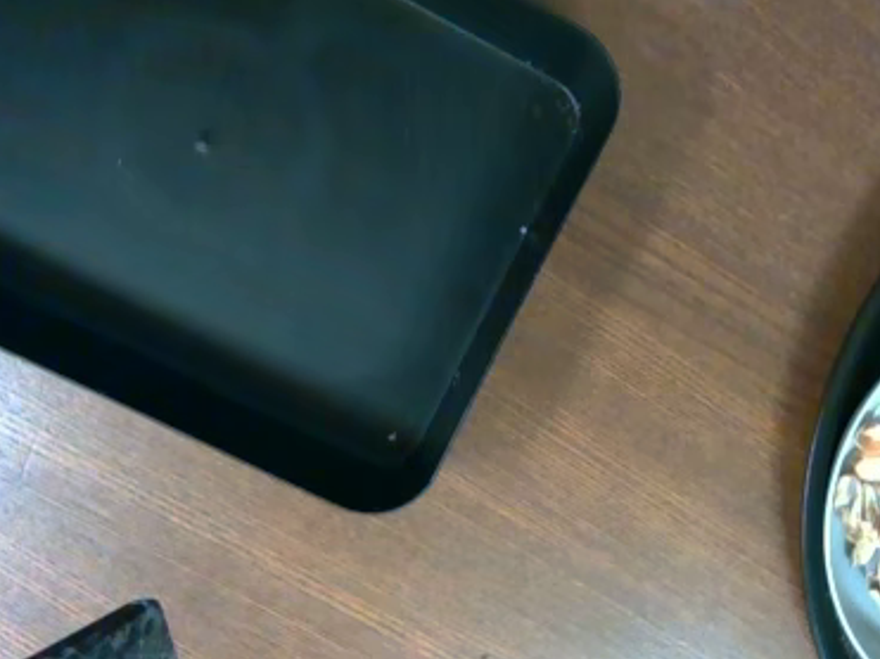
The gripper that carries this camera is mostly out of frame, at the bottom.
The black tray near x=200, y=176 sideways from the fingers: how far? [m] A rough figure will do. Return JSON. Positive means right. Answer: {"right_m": -0.14}
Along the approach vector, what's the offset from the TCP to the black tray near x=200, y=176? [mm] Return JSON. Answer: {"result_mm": 224}
